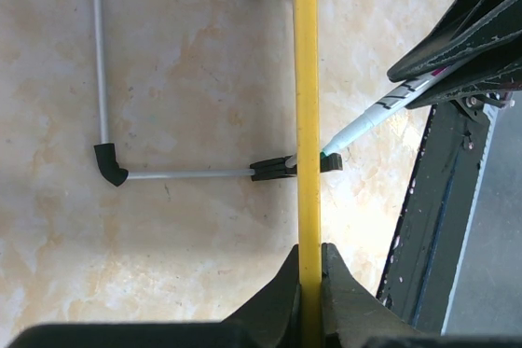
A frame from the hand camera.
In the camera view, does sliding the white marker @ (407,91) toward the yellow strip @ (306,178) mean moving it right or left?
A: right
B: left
B
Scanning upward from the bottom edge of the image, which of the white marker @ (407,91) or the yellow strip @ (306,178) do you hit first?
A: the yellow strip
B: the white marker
A
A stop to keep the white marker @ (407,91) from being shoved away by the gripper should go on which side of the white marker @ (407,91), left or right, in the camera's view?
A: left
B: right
B
